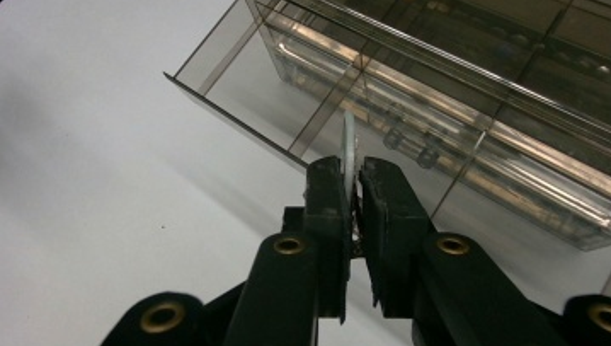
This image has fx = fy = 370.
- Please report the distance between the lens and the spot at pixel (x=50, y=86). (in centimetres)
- 34.0 cm
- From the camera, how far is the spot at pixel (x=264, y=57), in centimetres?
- 30.2 cm
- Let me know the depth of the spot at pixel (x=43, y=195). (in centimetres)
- 30.3 cm
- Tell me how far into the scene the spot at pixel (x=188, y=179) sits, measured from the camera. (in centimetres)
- 28.1 cm
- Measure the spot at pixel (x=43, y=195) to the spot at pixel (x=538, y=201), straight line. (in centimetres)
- 35.9 cm
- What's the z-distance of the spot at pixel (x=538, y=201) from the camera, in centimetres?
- 21.3 cm
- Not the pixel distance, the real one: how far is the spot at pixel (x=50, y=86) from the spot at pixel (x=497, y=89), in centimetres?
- 36.6 cm
